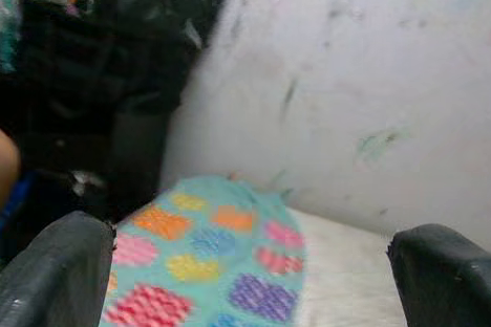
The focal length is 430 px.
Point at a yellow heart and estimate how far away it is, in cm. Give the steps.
Location: (187, 268)
Edge pixels: (167, 267), (221, 267)
Span in the image = 221 − 167 = 54 px
True span ≈ 12.5 cm
Depth = focal length × true span / span in the image = 430 × 12.5 / 54 = 99.5 cm
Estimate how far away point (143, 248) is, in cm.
96.8
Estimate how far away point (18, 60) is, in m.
1.213
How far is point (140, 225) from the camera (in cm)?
106.3
